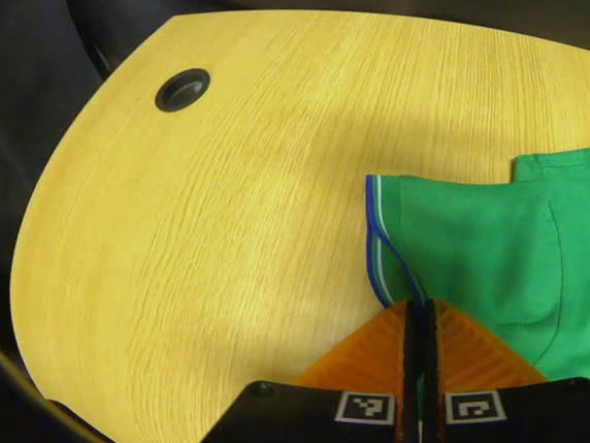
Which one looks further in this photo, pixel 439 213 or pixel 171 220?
pixel 171 220

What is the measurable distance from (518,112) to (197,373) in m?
0.277

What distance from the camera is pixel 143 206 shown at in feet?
0.721

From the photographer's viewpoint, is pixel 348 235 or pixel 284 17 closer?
pixel 348 235

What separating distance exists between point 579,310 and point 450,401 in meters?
0.120

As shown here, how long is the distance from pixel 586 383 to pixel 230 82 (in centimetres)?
29.5

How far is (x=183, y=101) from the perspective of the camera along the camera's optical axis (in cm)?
25.5

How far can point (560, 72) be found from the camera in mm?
174

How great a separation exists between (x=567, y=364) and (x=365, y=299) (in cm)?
11.3

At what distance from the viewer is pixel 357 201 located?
177 mm

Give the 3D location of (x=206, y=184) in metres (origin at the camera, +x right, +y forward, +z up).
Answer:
(-0.059, 0.211, 0.024)

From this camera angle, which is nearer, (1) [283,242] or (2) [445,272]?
(2) [445,272]

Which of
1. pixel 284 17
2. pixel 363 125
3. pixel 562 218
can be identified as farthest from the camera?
pixel 284 17

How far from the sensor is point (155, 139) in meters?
0.244

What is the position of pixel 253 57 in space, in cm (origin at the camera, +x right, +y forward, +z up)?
(-4.8, 25.9, 15.5)

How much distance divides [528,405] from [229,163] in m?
0.206

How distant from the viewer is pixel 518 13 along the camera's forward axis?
182 mm

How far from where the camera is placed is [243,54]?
10.41 inches

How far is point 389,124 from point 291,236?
0.100 metres

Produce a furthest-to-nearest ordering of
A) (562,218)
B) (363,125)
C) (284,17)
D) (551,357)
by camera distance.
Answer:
1. (284,17)
2. (363,125)
3. (562,218)
4. (551,357)

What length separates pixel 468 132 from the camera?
0.175 metres

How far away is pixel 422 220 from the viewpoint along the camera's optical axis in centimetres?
16.3

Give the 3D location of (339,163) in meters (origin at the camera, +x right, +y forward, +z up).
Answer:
(0.026, 0.191, 0.038)
